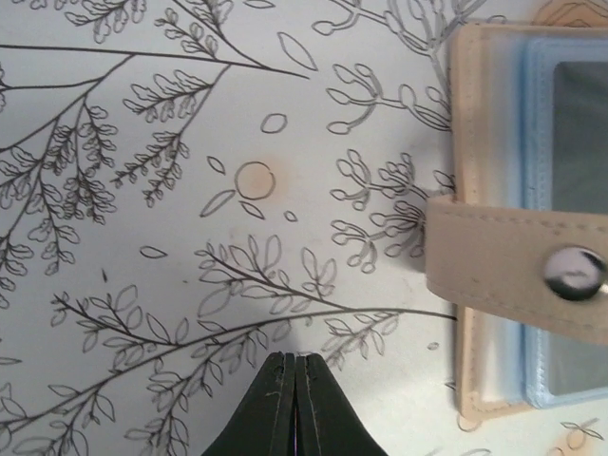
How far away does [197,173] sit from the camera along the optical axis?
0.091 m

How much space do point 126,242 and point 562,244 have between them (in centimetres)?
8.5

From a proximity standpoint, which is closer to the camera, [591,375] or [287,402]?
[287,402]

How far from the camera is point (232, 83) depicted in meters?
0.091

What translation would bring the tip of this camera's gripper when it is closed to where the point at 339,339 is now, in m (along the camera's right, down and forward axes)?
(0.010, -0.006, 0.009)

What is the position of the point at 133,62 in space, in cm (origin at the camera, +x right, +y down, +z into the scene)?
(-3.6, -3.5, 8.5)

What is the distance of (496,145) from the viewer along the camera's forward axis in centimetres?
10.6

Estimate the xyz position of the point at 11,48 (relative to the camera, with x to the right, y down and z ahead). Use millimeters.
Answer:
(-58, -36, 79)

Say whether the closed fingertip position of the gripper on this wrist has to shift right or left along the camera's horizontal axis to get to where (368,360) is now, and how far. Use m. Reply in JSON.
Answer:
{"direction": "right", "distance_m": 0.018}

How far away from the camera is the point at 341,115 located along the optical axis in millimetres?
98

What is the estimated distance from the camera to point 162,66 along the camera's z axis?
8.7 centimetres

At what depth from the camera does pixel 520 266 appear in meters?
0.078

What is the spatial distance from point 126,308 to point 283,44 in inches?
2.71

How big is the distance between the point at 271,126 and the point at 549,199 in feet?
0.235

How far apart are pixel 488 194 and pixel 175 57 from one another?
3.21 inches

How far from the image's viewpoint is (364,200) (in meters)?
0.102

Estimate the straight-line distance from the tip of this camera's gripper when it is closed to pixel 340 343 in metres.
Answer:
0.015

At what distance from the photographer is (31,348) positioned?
85mm

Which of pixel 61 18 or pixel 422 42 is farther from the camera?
pixel 422 42

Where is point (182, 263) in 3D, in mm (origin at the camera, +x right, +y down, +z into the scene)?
(-27, 8, 92)

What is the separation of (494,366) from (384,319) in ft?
0.107

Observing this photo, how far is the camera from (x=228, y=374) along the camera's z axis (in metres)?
0.097

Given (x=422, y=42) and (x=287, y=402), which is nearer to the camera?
(x=287, y=402)

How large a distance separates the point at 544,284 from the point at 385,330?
42 mm

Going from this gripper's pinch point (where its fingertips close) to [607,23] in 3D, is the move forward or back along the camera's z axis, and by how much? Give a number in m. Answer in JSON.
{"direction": "forward", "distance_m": 0.022}
